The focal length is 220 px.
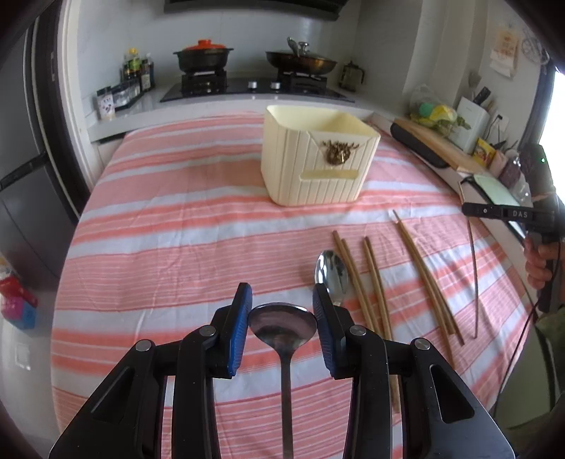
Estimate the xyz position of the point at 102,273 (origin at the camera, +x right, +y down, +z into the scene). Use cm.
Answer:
(-23.2, 5.2, 21.2)

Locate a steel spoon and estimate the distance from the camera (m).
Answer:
(283, 323), 0.098 m

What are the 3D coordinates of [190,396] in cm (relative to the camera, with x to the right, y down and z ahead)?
(-2.5, 4.5, 4.4)

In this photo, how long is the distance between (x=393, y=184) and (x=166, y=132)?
585 millimetres

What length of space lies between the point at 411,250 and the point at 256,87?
0.741 meters

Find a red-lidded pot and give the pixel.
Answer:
(203, 57)

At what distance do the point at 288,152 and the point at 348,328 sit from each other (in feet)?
0.786

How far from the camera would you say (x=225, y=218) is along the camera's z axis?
11.87 inches

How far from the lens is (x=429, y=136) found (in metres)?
0.566

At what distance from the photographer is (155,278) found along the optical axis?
0.225 m

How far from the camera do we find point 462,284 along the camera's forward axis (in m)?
0.266

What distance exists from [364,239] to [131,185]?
0.412 m

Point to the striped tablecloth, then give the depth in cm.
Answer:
(177, 230), 27.7 cm

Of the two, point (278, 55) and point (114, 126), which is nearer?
point (114, 126)

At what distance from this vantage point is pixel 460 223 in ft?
1.246

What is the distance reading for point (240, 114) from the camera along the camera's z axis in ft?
1.956

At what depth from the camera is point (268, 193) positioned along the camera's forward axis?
0.351 meters

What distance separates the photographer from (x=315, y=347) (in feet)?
0.651

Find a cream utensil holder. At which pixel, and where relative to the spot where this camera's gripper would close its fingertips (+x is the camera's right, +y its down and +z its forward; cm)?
(318, 166), offset (5.3, -12.9, 16.1)

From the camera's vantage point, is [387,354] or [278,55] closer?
[387,354]

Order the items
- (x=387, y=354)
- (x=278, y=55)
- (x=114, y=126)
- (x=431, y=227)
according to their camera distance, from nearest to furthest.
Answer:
1. (x=387, y=354)
2. (x=431, y=227)
3. (x=114, y=126)
4. (x=278, y=55)

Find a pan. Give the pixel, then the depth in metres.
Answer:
(300, 62), 0.664 metres
